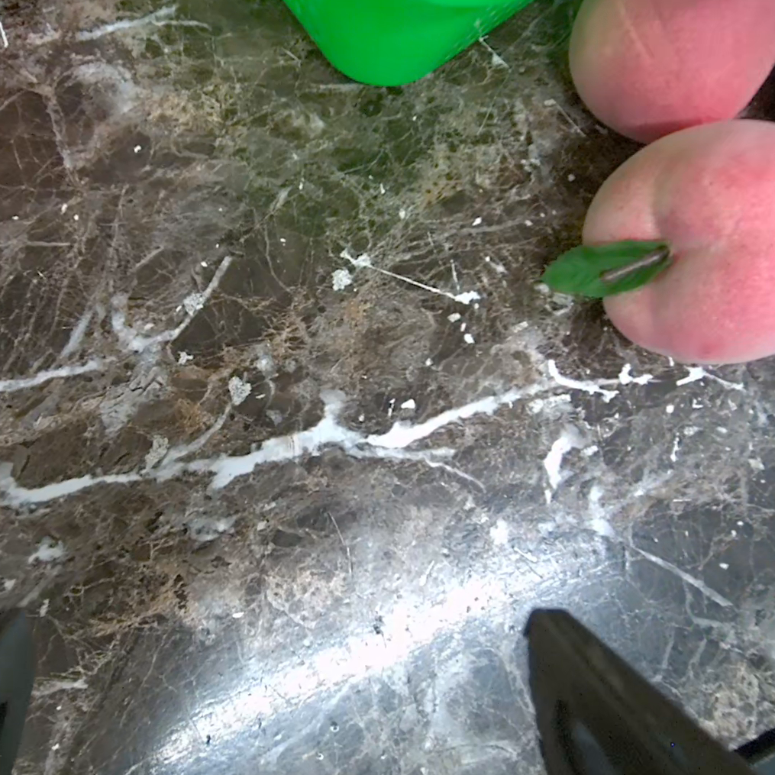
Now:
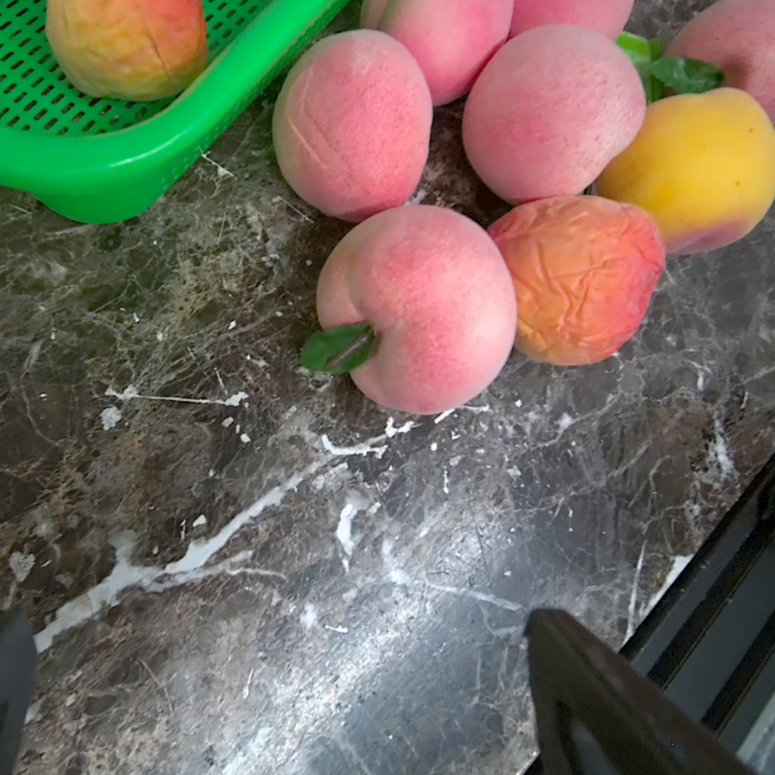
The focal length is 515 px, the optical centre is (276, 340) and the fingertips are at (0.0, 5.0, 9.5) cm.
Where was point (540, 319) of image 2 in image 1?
out of view
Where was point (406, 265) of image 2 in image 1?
[754, 175]
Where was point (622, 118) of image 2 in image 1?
out of view
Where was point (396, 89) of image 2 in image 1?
out of view
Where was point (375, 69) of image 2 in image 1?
out of view
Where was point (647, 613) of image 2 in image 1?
out of view
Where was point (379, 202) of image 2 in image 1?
[695, 116]
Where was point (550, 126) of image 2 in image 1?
out of view
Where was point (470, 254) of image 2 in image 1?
out of view
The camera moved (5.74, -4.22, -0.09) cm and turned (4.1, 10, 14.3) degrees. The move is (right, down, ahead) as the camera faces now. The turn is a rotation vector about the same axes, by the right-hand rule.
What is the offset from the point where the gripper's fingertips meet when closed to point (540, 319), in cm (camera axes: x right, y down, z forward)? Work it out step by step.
Match in image 1: out of view, so can't triangulate
Estimated depth ≈ 22.9 cm
Right of the camera = (x − centre x) × depth / focal length = (540 − 276) × 22.9 / 515 = 11.7 cm
Down from the camera = (y − centre y) × depth / focal length = (319 − 340) × 22.9 / 515 = -0.9 cm
Offset = (right, down, depth) − fingertips = (11.7, -0.9, 22.9) − (0.0, 5.0, 9.5) = (11.7, -5.9, 13.4) cm
Is that point where the fingertips would close? no
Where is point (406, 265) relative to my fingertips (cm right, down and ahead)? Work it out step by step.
Match in image 1: (754, 175)
Lens distortion: small
With the camera's turn undone = (754, 175) rotated by (-4.1, -10, -14.3) degrees = (560, 146)
Parallax in x = 560 − 406 = 154 px
Pixels from centre = 560 − 276 = 284 px
Depth = (focal length × move right − pixels from centre × move ahead) / parallax = (515 × 5.74 − 284 × (-0.09)) / 154 = (2956.1 − (-25.56)) / 154 = 2981.66 / 154 = 19.4 cm
Right of the camera = (x − centre x) × depth / focal length = (406 − 276) × 19.4 / 515 = 4.9 cm
Down from the camera = (y − centre y) × depth / focal length = (265 − 340) × 19.4 / 515 = -2.8 cm
Offset = (right, down, depth) − fingertips = (4.9, -2.8, 19.4) − (0.0, 5.0, 9.5) = (4.9, -7.8, 9.9) cm
Is that point where the fingertips would close? no
